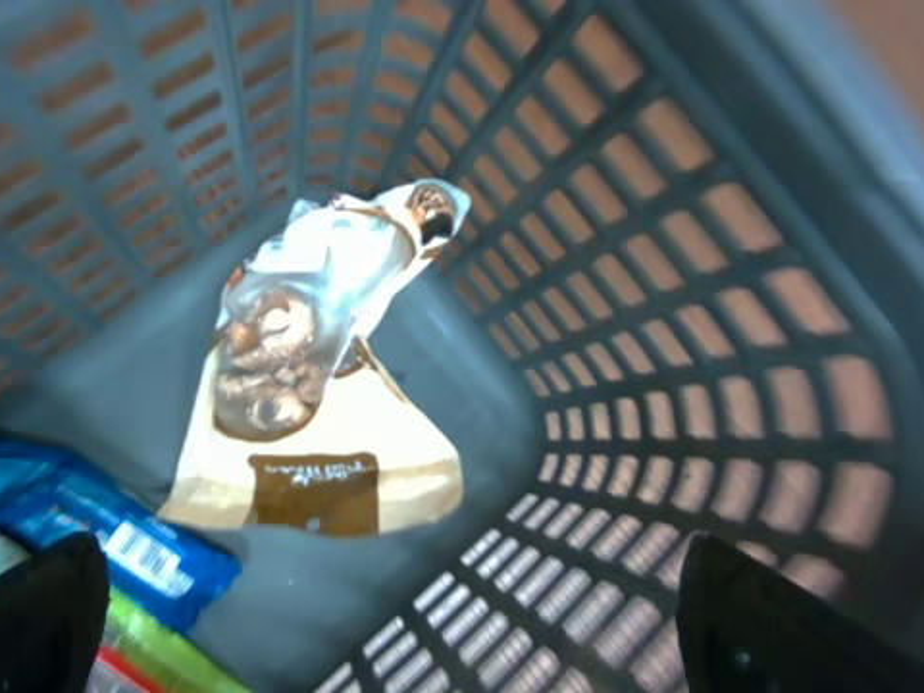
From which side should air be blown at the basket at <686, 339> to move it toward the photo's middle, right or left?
right

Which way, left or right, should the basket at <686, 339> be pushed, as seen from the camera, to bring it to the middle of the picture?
left

